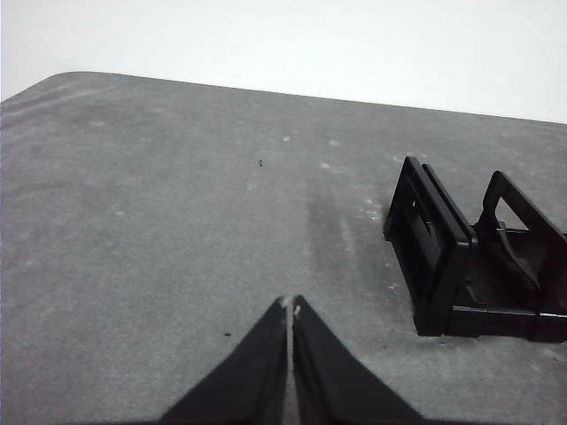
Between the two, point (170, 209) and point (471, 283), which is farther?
point (170, 209)

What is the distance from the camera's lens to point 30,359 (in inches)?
8.86

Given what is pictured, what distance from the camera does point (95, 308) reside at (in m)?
0.260

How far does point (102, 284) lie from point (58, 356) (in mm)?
59

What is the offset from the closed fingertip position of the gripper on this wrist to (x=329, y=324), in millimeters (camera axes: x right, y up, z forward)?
(25, -45, 146)

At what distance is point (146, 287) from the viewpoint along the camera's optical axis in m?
0.281

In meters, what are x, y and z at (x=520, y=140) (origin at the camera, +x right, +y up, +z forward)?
(0.352, 0.112, 0.619)

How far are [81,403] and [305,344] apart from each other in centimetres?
17.4

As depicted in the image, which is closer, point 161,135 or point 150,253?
point 150,253

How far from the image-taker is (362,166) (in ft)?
1.588

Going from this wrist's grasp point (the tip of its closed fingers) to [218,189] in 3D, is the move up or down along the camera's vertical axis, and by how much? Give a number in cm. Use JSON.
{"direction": "up", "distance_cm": 5.4}

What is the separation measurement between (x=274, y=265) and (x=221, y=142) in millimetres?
234

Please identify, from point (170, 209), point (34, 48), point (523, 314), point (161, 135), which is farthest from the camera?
point (34, 48)

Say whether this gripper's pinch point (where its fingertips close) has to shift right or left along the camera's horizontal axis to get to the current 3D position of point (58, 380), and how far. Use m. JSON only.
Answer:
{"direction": "left", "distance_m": 0.125}

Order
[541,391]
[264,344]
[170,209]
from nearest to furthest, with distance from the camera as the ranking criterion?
[264,344], [541,391], [170,209]

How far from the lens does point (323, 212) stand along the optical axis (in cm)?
38.7

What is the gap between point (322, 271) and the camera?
0.314 meters

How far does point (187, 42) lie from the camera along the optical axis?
65.0cm

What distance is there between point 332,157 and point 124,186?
0.242 meters

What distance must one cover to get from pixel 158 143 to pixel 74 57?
327 mm

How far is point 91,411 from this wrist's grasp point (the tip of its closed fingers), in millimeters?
149

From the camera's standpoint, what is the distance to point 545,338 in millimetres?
276

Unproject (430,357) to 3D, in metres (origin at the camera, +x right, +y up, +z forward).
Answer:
(0.088, -0.091, 0.256)

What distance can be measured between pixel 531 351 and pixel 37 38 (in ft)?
2.554

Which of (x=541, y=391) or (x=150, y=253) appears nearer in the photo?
(x=541, y=391)

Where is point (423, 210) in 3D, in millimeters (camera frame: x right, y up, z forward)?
(96, 2, 290)

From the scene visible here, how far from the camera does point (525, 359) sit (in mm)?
262
